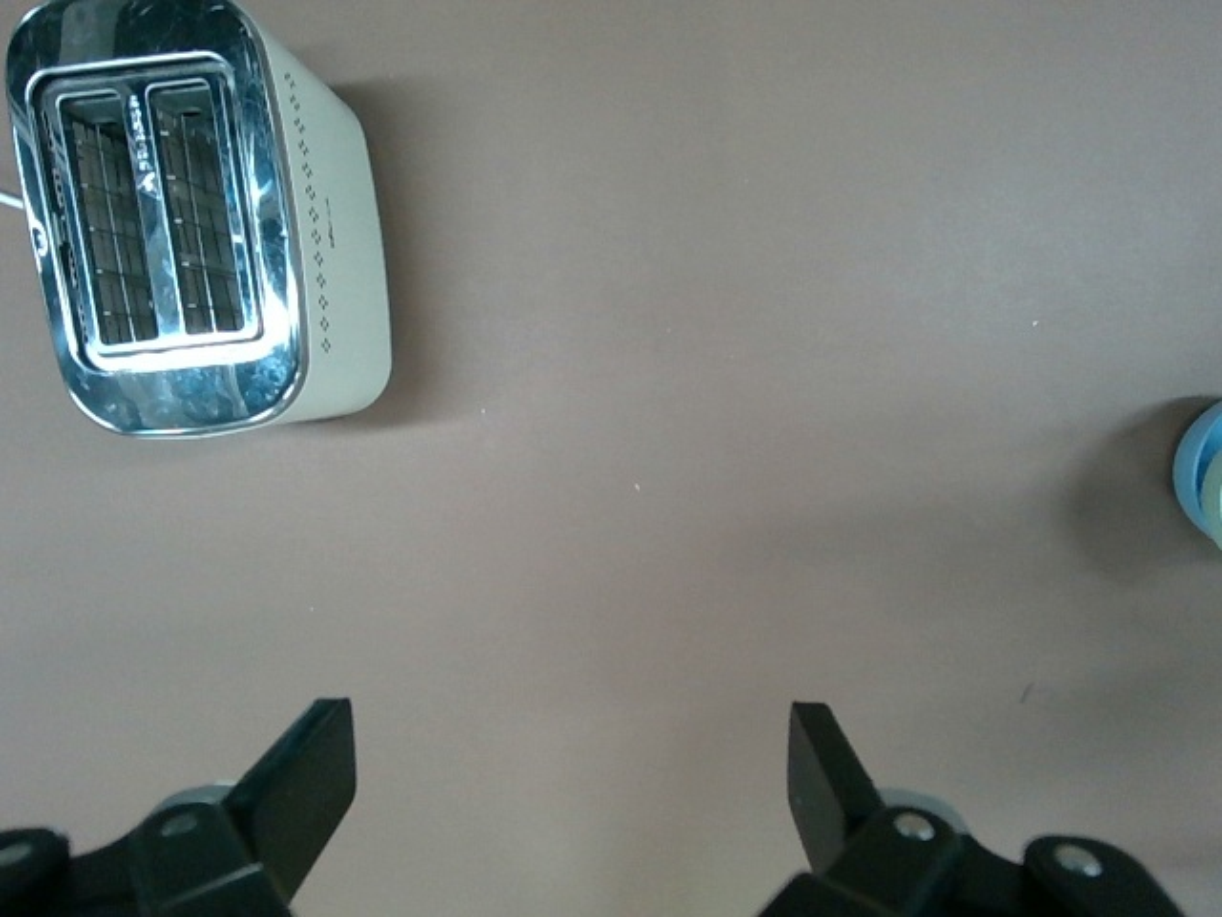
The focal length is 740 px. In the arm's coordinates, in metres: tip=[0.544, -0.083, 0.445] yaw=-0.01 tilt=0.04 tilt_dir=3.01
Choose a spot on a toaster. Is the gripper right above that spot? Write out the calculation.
Toaster: pixel (182, 211)
Where the gripper would land: (625, 497)
Offset right in the picture ~ -0.261 m
Offset up in the picture ~ 0.196 m
Picture right, in the arm's axes = (cos(yaw), sin(yaw)) = (cos(-0.01), sin(-0.01)) = (1.000, -0.010)
Picture up, in the arm's axes = (-sin(yaw), cos(yaw)) = (0.010, 1.000)
Move = offset right * picture right + offset up * picture up = -0.261 * (1.000, -0.010) + 0.196 * (0.010, 1.000) = (-0.259, 0.199) m
Target = tip + move = (0.544, -0.083) + (-0.259, 0.199) = (0.285, 0.116) m
Distance to move = sqrt((-0.259)**2 + 0.199**2) = 0.327 m
Lined up (within 0.02 m)? 0.327 >= 0.02, so no
